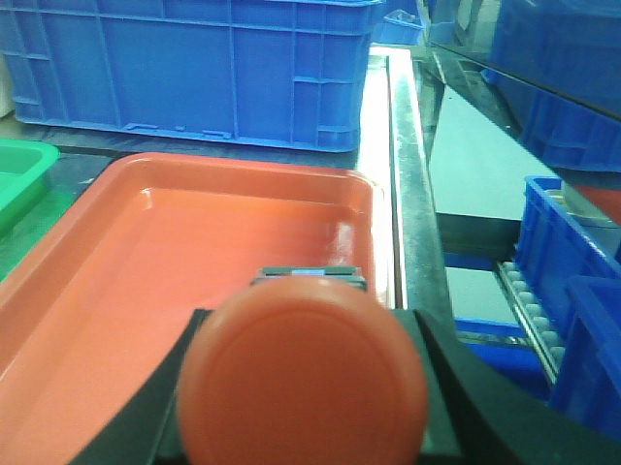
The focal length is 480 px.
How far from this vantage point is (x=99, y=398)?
0.947 feet

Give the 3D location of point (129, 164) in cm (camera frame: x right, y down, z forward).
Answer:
(-17.0, -5.1, 46.0)

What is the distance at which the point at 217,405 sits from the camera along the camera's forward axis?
72 mm

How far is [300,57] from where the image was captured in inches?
19.31

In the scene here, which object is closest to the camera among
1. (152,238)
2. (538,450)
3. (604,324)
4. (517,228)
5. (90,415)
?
(538,450)

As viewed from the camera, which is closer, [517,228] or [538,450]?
[538,450]

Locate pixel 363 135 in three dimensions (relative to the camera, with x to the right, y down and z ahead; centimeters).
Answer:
(6.7, -10.1, 58.7)

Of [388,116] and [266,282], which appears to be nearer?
[266,282]

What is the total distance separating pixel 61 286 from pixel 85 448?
32.4 cm

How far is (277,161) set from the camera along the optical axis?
1.748 feet

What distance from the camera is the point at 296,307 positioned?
7.6 cm

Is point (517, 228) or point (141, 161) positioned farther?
point (517, 228)

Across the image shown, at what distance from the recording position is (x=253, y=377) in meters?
0.074

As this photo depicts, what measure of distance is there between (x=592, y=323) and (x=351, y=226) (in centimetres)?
24.0

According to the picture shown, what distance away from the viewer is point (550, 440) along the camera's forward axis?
68mm

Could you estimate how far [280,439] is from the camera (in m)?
0.072

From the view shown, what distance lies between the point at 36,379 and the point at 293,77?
0.355 metres

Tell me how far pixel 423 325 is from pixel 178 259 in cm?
31.0

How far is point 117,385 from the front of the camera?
296 mm

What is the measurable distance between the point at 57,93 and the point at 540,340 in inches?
28.91

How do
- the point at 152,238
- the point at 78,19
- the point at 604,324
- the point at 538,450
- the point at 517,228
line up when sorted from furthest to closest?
the point at 517,228 → the point at 78,19 → the point at 604,324 → the point at 152,238 → the point at 538,450

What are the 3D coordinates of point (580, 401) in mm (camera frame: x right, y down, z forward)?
(288, 195, 512)
